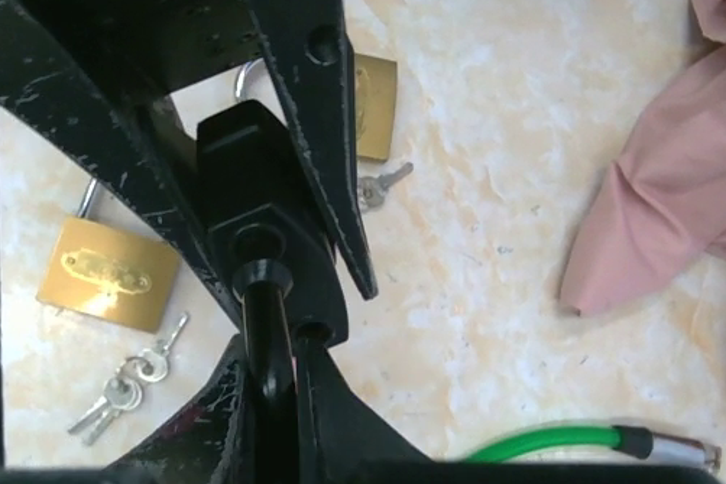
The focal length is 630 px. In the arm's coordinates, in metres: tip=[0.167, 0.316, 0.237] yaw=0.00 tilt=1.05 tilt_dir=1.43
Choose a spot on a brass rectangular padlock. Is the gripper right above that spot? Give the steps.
Brass rectangular padlock: pixel (110, 276)
Where the gripper would land: (201, 358)
Gap right in the picture ≈ -0.053 m
Gap up in the picture ≈ 0.045 m
Picture right, in the arm's axes = (cos(yaw), sin(yaw)) = (cos(0.00), sin(0.00)) = (1.000, 0.000)
Picture up, in the arm's axes = (-sin(yaw), cos(yaw)) = (0.000, 1.000)
Move = gap right * picture right + gap up * picture up = -0.053 * (1.000, 0.000) + 0.045 * (0.000, 1.000) = (-0.053, 0.045) m
New position = tip + move = (0.167, 0.316) + (-0.053, 0.045) = (0.114, 0.361) m
Distance to move = sqrt((-0.053)^2 + 0.045^2) = 0.070 m
Lined up (within 0.02 m)? 0.070 >= 0.02, so no
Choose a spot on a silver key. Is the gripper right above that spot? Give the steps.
Silver key: pixel (373, 185)
Where the gripper would land: (201, 358)
Gap right in the picture ≈ 0.103 m
Gap up in the picture ≈ 0.109 m
Picture right, in the arm's axes = (cos(yaw), sin(yaw)) = (cos(0.00), sin(0.00)) = (1.000, 0.000)
Picture up, in the arm's axes = (-sin(yaw), cos(yaw)) = (0.000, 1.000)
Move = gap right * picture right + gap up * picture up = 0.103 * (1.000, 0.000) + 0.109 * (0.000, 1.000) = (0.103, 0.109) m
New position = tip + move = (0.167, 0.316) + (0.103, 0.109) = (0.270, 0.425) m
Distance to move = sqrt(0.103^2 + 0.109^2) = 0.150 m
Lined up (within 0.02 m)? 0.150 >= 0.02, so no
